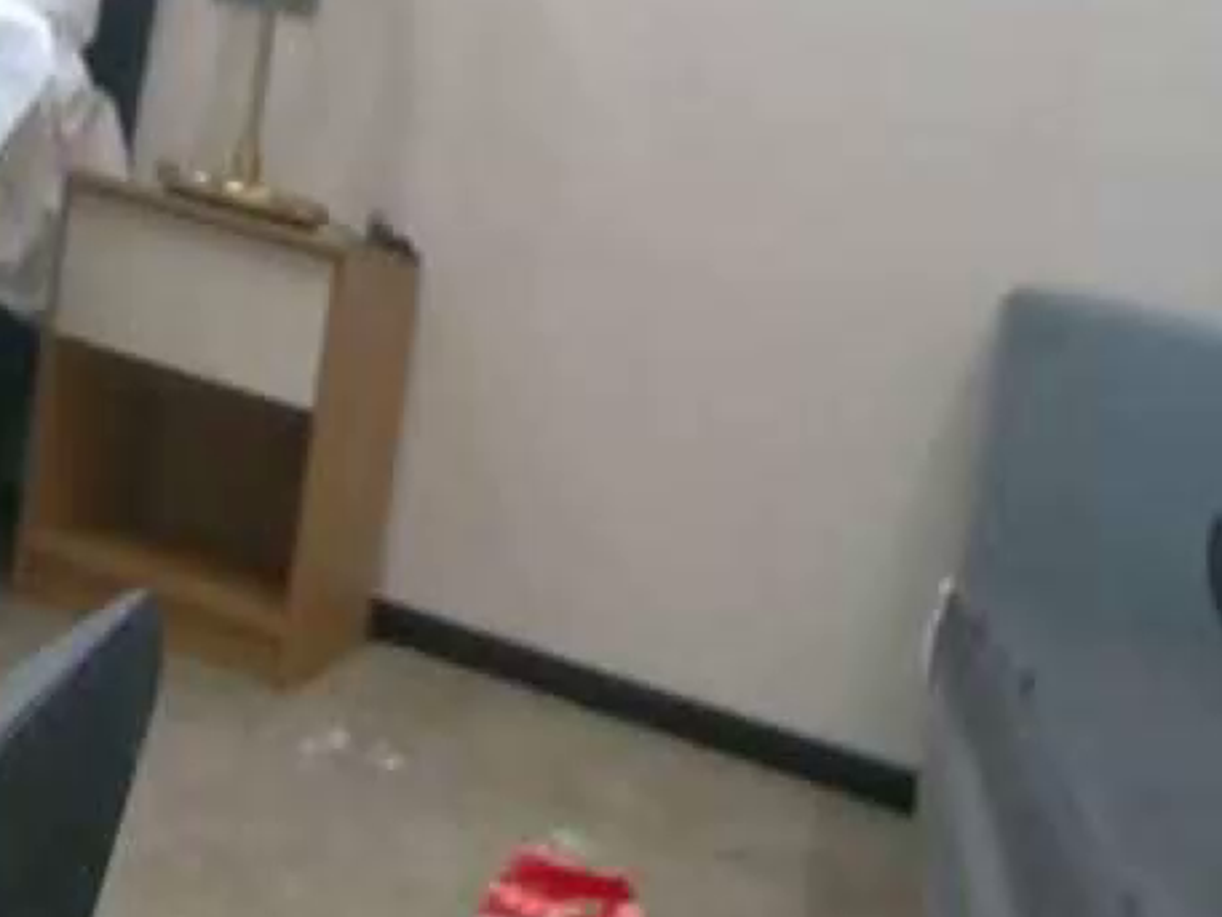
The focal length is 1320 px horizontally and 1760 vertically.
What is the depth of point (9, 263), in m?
1.616
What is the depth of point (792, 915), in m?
1.432
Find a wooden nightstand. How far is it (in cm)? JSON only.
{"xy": [225, 356], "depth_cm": 166.8}
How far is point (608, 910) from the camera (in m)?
1.271
